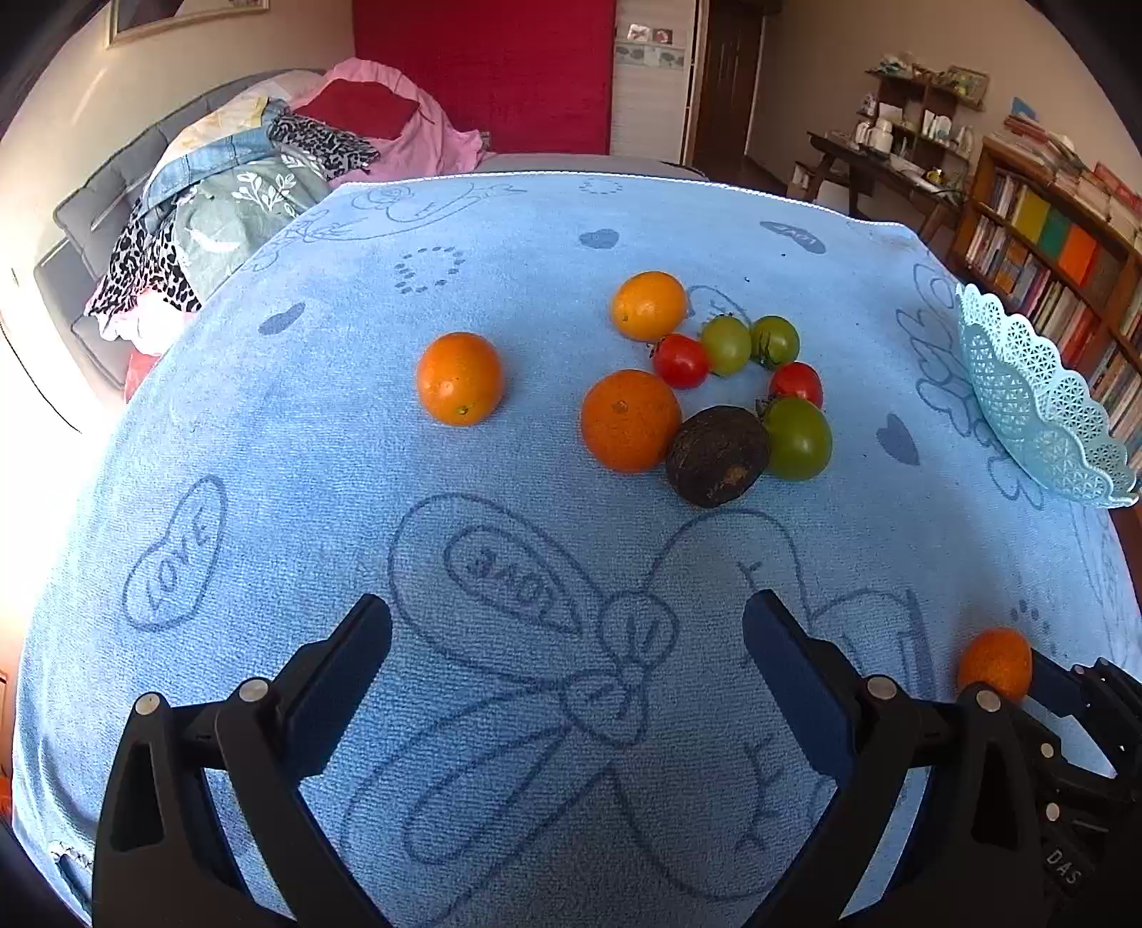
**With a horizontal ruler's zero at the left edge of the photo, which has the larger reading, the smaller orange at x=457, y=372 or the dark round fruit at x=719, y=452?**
the dark round fruit

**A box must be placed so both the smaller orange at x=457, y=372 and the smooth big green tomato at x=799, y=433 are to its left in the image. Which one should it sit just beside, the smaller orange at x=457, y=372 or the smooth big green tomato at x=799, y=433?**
the smooth big green tomato

